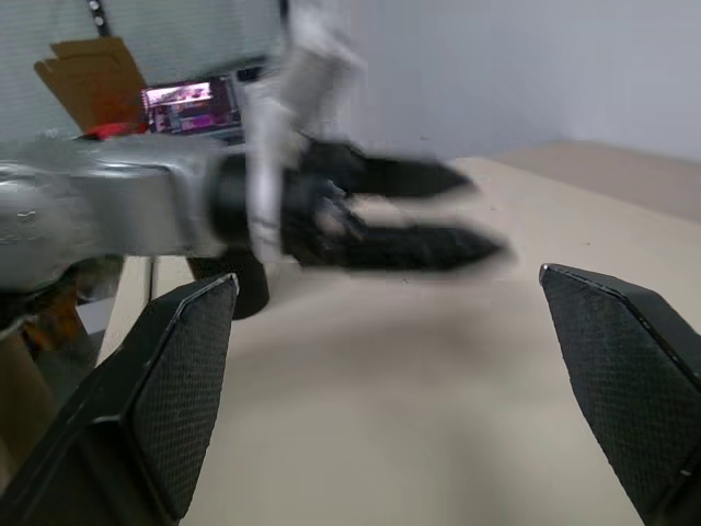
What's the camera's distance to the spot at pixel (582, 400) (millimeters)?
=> 86 millimeters
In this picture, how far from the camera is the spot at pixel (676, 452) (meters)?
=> 0.062 meters
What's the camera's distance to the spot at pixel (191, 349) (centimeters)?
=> 7.4 centimeters
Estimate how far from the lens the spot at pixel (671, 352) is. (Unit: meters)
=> 0.062 meters
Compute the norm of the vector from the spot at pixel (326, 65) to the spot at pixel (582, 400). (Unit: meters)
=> 0.160 meters
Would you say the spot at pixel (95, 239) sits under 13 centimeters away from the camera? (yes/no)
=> no
